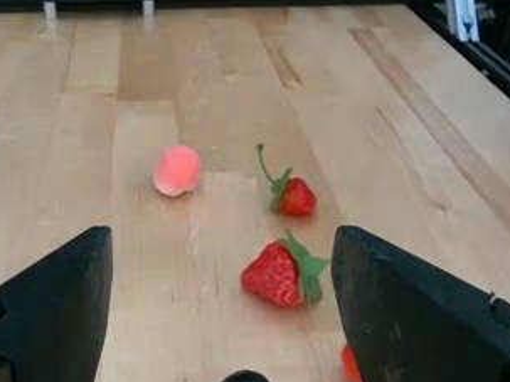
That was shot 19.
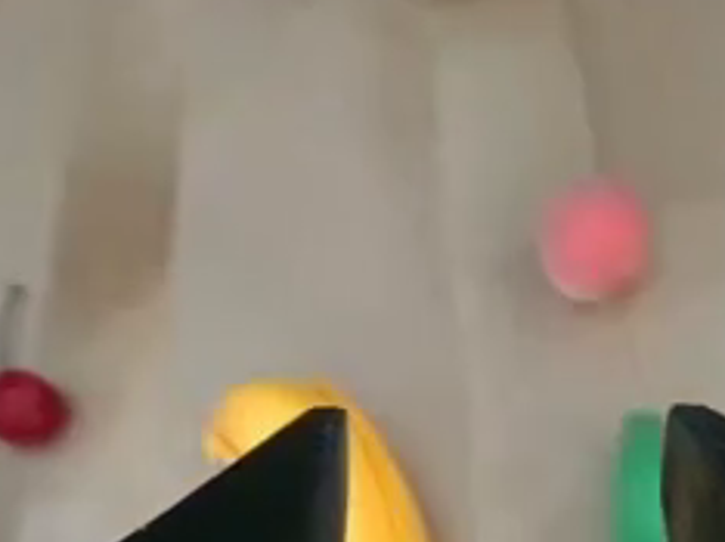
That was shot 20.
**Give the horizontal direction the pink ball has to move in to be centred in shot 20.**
left

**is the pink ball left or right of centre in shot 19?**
left

